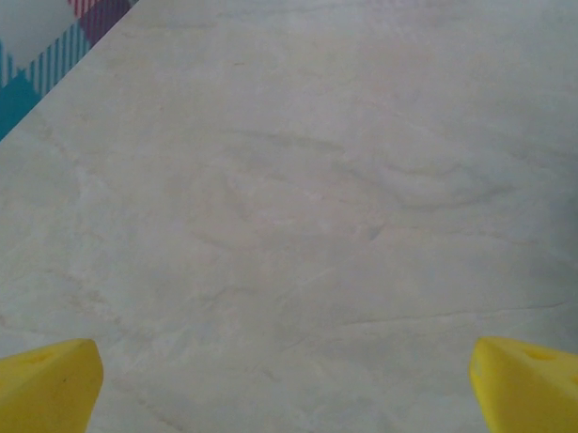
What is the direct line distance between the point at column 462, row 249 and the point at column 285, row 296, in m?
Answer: 0.093 metres.
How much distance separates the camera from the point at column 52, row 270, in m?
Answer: 0.189 metres.
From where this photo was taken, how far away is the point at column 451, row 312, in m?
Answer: 0.170 metres.
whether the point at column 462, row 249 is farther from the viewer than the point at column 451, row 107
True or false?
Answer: False.
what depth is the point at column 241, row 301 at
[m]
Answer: 0.176 metres.
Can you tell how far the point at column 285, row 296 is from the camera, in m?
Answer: 0.177 metres.
